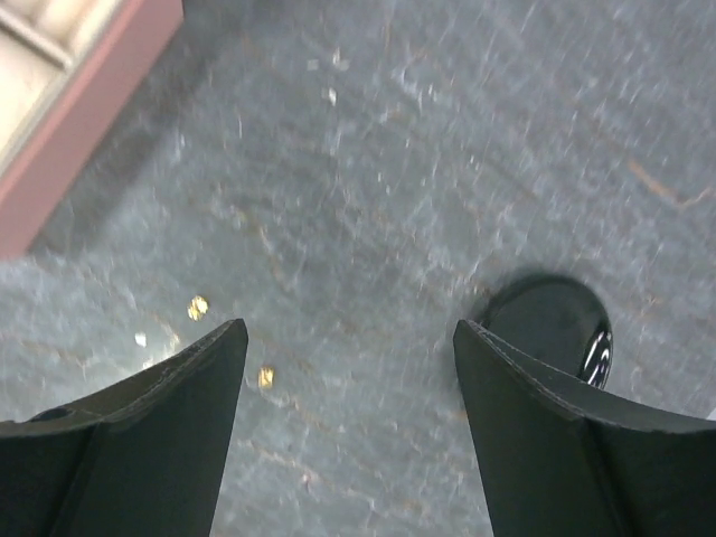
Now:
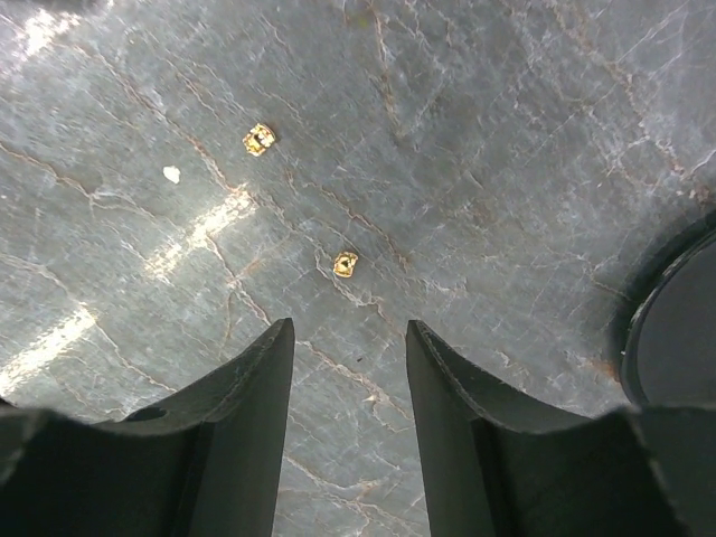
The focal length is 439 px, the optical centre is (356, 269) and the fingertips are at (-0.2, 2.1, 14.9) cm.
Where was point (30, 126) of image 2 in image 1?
[44, 328]
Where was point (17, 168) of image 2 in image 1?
[31, 355]
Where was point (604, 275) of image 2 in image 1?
[441, 351]
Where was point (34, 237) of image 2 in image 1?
[39, 402]
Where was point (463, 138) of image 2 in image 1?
[326, 284]
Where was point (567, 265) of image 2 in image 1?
[415, 349]
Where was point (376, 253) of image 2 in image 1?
[286, 366]
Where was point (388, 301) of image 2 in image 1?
[301, 399]
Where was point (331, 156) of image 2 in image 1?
[245, 309]
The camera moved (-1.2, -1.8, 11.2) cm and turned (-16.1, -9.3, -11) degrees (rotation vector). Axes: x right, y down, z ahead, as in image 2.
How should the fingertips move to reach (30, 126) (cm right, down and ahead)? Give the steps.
In image 1: (44, 328)
Lens distortion: small
Corrected for the turn = (44, 328) rotated by (16.1, 9.3, 11) degrees = (143, 155)
Parallax in x = 143 − 30 = 113 px
Pixels from centre = 143 − 356 = -213 px
Depth = (focal length × move right − pixels from centre × move ahead) / parallax = (439 × (-1.2) − (-213) × 11.2) / 113 = (-526.8 − (-2385.6)) / 113 = 1858.8 / 113 = 16.4 cm
Right of the camera = (x − centre x) × depth / focal length = (30 − 356) × 16.4 / 439 = -12.2 cm
Down from the camera = (y − centre y) × depth / focal length = (126 − 269) × 16.4 / 439 = -5.3 cm
Offset = (right, down, depth) − fingertips = (-12.2, -5.3, 16.4) − (-0.2, 2.1, 14.9) = (-12.0, -7.4, 1.5) cm
Between the fingers? no
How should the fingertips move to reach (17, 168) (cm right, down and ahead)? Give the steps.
In image 1: (31, 355)
Lens distortion: small
Corrected for the turn = (31, 355) rotated by (16.1, 9.3, 11) degrees = (131, 177)
Parallax in x = 131 − 17 = 114 px
Pixels from centre = 131 − 356 = -225 px
Depth = (focal length × move right − pixels from centre × move ahead) / parallax = (439 × (-1.2) − (-225) × 11.2) / 114 = (-526.8 − (-2520)) / 114 = 1993.2 / 114 = 17.5 cm
Right of the camera ≈ -13.7 cm
Down from the camera ≈ -4.1 cm
Offset = (right, down, depth) − fingertips = (-13.7, -4.1, 17.5) − (-0.2, 2.1, 14.9) = (-13.5, -6.2, 2.6) cm
Between the fingers? no
